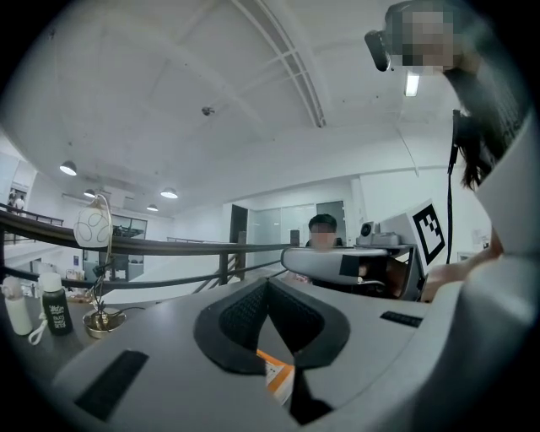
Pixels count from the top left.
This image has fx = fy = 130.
Question: What depth would a depth sensor at the camera report for the spot at (295, 164)?
A. 8 ft
B. 17 ft
Answer: A. 8 ft

Question: Estimate the real-world distance between the spot at (229, 172) and the spot at (247, 208).
A. 4 ft
B. 6 ft
Answer: B. 6 ft

Question: Find the distance between the spot at (350, 172) and the camera.
A. 1 ft
B. 6 ft
C. 13 ft
D. 3 ft
Answer: B. 6 ft

